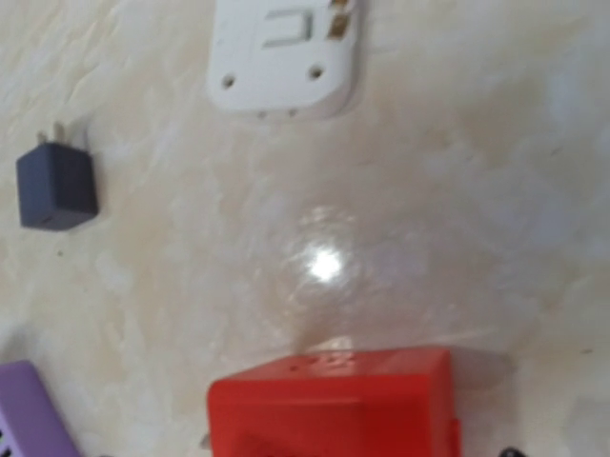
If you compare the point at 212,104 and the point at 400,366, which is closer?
the point at 400,366

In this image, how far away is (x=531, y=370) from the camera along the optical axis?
14.8 centimetres

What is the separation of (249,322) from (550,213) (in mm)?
116

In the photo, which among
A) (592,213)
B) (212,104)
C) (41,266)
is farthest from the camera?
(41,266)

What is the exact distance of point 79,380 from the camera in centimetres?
21.8

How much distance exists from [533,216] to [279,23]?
115 millimetres

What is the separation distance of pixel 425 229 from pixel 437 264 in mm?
13

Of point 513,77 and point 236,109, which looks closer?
point 513,77

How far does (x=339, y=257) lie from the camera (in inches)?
6.92

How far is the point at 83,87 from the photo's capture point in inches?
9.28

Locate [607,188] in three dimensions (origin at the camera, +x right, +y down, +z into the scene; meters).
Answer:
(0.101, -0.013, 0.143)

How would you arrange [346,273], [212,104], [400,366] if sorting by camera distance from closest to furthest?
1. [400,366]
2. [346,273]
3. [212,104]

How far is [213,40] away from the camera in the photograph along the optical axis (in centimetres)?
18.8

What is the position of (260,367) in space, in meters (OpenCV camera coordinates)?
(-0.012, 0.043, 0.148)

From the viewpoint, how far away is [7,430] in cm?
19.3

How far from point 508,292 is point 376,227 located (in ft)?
0.17

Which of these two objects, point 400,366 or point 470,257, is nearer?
point 400,366

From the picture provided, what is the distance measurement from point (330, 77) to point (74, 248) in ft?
0.49

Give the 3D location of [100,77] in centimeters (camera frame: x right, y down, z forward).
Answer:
(-10.2, -7.7, 23.2)

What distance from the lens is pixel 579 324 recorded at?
0.14 metres

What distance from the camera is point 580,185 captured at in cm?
14.7

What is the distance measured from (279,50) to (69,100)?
0.13 m

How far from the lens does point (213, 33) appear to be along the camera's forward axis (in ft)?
0.62
